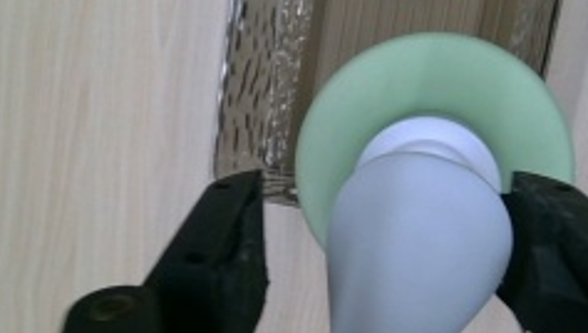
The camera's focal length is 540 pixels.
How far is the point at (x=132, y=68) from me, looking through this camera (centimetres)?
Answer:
The depth of the point at (x=132, y=68) is 38.1 cm.
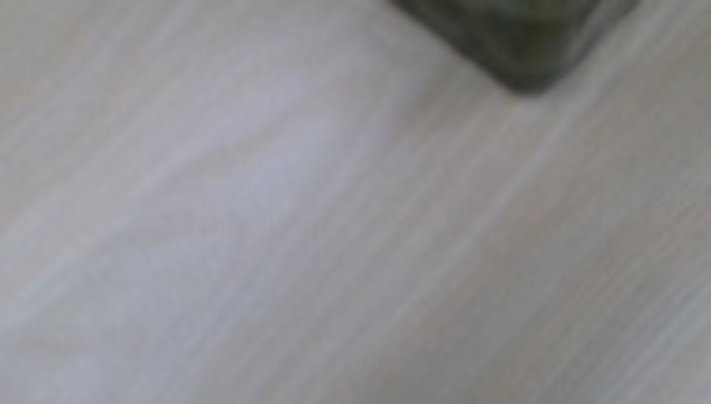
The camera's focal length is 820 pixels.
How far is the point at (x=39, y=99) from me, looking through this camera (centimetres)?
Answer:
The depth of the point at (x=39, y=99) is 23.1 cm.
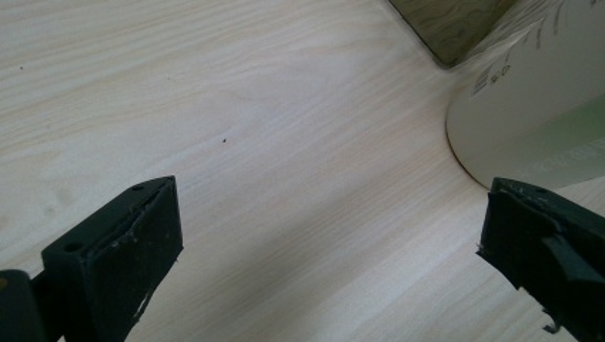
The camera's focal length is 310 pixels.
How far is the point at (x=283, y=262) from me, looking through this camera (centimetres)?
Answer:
The depth of the point at (x=283, y=262) is 15.7 cm.
